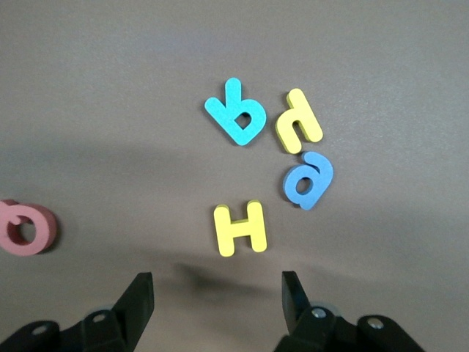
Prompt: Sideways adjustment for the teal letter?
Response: right 0.4 inches

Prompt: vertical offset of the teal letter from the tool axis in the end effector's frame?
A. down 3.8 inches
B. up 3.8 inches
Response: B

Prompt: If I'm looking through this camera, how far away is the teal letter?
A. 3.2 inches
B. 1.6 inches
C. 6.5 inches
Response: C

